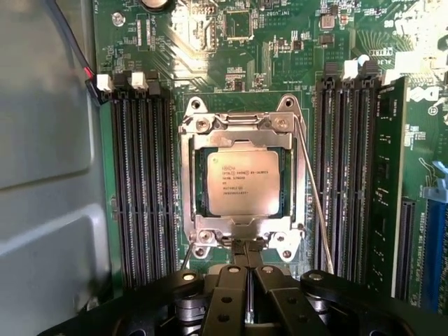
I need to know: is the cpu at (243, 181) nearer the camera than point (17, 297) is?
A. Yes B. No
B
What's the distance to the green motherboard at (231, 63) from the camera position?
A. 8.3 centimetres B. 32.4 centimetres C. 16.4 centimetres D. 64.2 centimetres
C
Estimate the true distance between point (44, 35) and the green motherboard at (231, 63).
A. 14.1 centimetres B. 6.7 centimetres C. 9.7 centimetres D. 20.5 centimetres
C
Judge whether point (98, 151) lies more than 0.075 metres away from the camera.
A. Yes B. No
A
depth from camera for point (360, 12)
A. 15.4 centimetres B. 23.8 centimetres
A
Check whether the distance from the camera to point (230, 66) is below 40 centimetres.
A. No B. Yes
B
